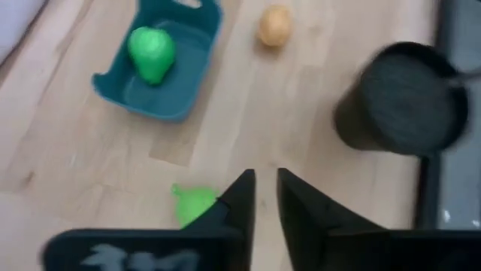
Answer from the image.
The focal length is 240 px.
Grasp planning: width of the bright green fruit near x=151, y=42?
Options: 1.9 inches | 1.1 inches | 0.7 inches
1.9 inches
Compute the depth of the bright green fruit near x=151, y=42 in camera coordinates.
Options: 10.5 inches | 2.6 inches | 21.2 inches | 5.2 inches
10.5 inches
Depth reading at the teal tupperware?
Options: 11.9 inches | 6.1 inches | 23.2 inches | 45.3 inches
11.9 inches
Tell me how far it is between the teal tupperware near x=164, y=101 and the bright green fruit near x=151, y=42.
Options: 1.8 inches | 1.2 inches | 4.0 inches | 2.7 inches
2.7 inches
